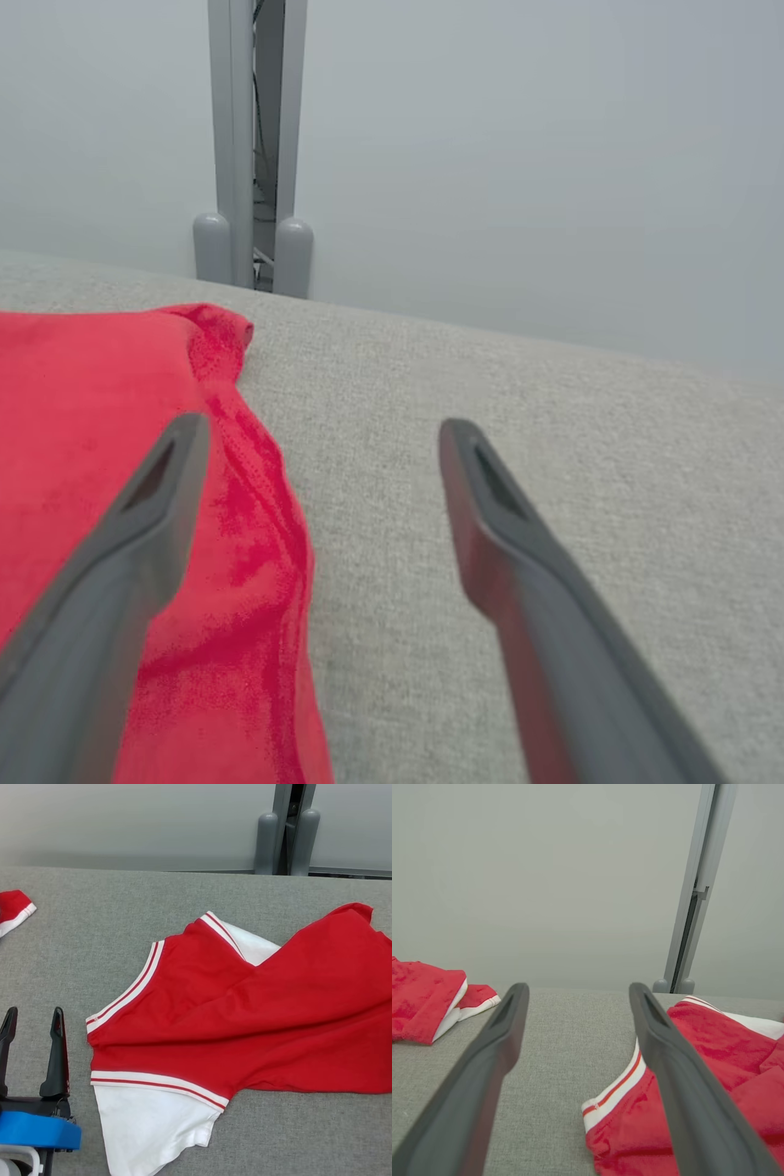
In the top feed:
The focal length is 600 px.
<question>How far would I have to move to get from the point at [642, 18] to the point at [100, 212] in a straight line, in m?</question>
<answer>0.502 metres</answer>
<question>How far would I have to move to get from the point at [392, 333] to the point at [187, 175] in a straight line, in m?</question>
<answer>0.381 metres</answer>
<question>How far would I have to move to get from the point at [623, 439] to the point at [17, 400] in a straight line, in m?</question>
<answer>0.222 metres</answer>
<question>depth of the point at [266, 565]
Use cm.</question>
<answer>14.7 centimetres</answer>
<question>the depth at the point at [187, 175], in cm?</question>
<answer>56.5 centimetres</answer>
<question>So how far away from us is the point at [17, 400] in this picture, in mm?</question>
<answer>164 millimetres</answer>
